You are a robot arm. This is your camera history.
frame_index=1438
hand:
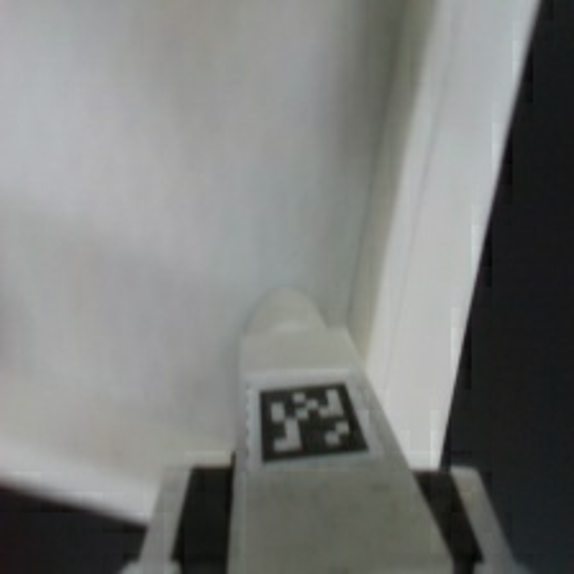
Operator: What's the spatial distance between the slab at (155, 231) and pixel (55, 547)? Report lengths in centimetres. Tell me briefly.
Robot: They're about 7.6 cm apart.
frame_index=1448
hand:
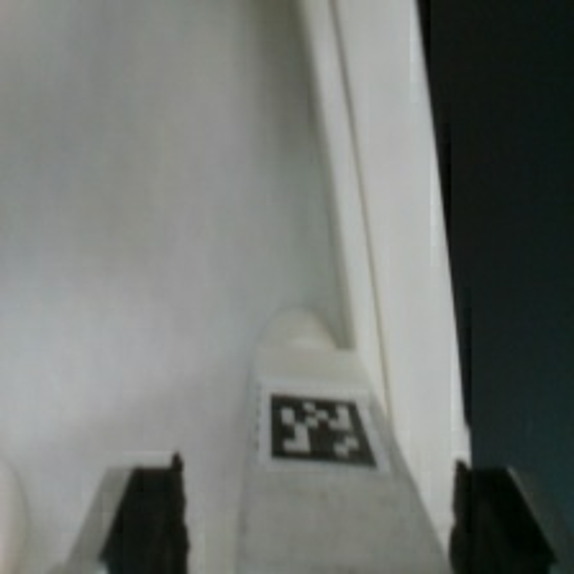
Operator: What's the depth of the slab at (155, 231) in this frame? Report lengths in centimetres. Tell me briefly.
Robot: It's roughly 13.6 cm from the lens.
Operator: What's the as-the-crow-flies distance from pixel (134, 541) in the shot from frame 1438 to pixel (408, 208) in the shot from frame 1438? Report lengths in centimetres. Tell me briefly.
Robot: I'd say 11.8 cm.
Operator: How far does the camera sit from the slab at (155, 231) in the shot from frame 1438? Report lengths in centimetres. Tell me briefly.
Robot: Approximately 13.5 cm.
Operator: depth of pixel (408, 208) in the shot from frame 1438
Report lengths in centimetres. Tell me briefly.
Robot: About 11.5 cm.
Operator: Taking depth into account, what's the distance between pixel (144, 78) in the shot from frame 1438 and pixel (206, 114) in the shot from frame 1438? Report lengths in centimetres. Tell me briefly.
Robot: Around 2.0 cm, point to point.
